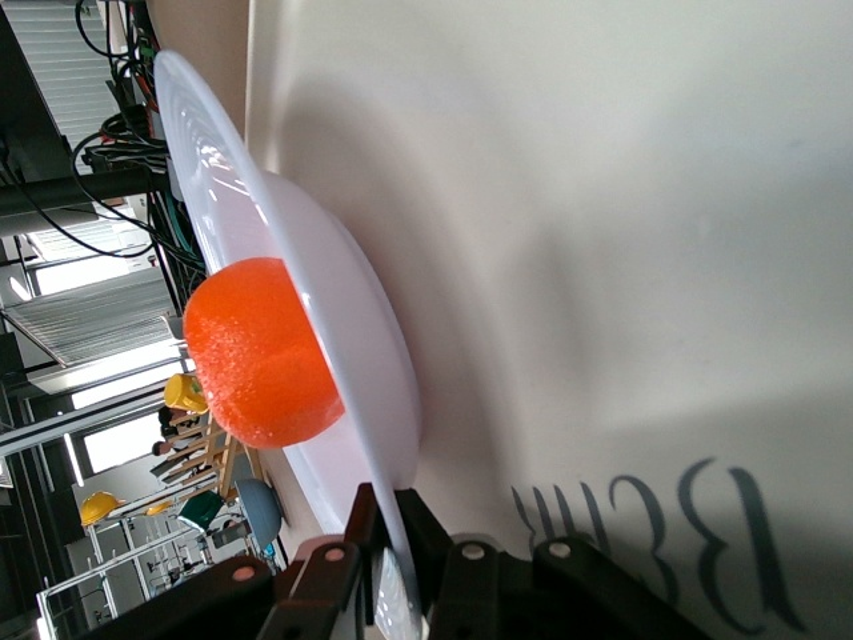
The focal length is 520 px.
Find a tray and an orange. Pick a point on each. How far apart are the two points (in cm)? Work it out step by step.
Tray: pixel (639, 239), depth ≈ 8.5 cm
Orange: pixel (259, 354), depth ≈ 17.5 cm
Gap in the image plane ≈ 9.6 cm
Depth gap = 17.5 − 8.5 = 9.0 cm
Total distance = √(gap in the image plane² + depth gap²) = √(9.6² + 9.0²) = 13.2 cm
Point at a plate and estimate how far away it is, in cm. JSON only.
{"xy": [347, 307], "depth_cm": 13.6}
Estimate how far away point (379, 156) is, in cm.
15.6
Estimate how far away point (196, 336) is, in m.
0.185
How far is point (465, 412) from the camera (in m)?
0.159
